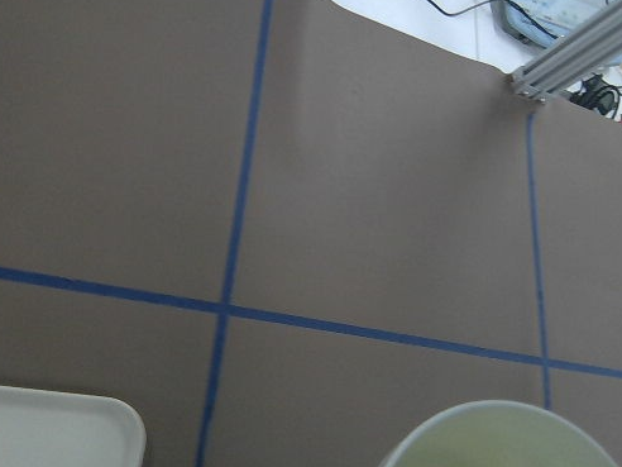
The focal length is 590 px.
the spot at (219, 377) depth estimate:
52 cm.
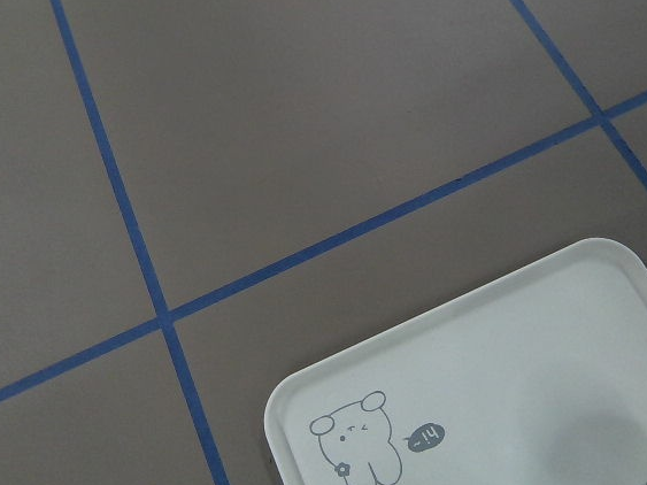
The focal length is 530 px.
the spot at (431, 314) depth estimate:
41 cm.
